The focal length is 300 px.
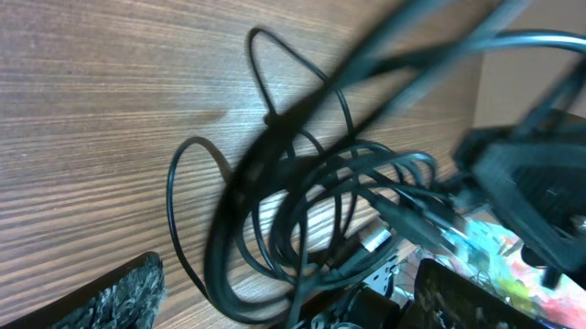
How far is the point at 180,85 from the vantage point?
236 mm

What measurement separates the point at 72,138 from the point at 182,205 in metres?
0.10

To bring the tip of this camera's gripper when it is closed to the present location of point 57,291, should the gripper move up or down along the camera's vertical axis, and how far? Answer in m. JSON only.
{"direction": "down", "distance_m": 0.054}

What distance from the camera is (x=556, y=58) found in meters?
0.64

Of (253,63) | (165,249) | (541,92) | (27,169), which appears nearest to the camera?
(27,169)

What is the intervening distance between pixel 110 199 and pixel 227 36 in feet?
0.53

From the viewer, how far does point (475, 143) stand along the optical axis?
0.408 ft

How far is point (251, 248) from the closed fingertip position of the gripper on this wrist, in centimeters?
23.5

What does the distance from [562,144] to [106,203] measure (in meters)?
0.27

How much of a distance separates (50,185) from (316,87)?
0.26 m

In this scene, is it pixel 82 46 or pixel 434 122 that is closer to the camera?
pixel 82 46

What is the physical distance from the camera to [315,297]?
406 millimetres

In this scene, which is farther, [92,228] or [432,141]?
[432,141]

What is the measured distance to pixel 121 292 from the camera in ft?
0.24

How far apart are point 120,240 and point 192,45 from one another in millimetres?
163

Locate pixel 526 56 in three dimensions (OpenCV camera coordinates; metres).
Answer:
(0.531, -0.250, 0.669)

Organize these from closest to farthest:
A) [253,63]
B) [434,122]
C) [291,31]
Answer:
[253,63], [291,31], [434,122]

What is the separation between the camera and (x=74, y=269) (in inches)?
8.21

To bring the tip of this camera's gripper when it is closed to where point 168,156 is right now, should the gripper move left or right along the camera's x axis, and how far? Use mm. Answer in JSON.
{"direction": "left", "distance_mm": 101}

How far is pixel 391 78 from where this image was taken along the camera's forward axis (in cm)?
44.9

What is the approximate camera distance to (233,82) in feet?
0.88

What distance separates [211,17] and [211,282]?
9.56 inches

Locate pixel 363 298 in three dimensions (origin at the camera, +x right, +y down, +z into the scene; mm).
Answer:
(100, 193, 428)

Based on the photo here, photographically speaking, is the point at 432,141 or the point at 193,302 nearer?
the point at 193,302

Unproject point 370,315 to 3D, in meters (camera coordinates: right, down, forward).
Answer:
(0.106, 0.209, 0.409)

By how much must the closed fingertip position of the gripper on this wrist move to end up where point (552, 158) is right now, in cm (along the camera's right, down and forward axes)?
(10.7, -3.7, 2.5)

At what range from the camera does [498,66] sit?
2.322ft
